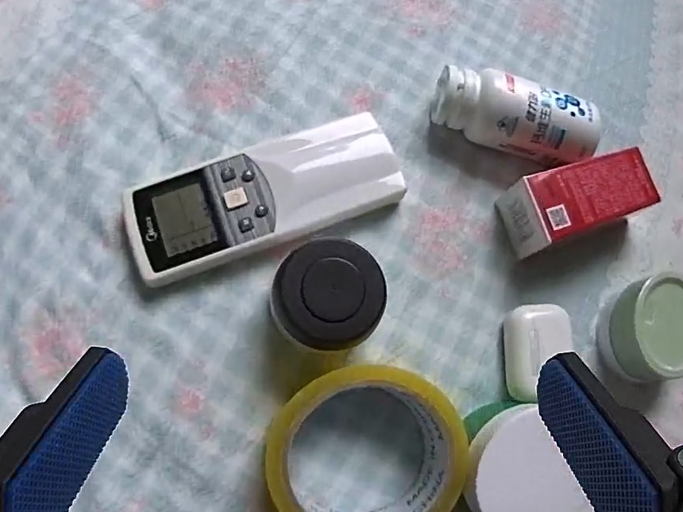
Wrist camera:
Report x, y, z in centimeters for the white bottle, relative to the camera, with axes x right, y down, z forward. 11.0, -6.0, 27.6
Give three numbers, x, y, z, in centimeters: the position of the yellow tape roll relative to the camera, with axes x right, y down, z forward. 1.7, 13.5, 23.6
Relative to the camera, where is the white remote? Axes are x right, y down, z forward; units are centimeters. -3.8, -0.9, 26.2
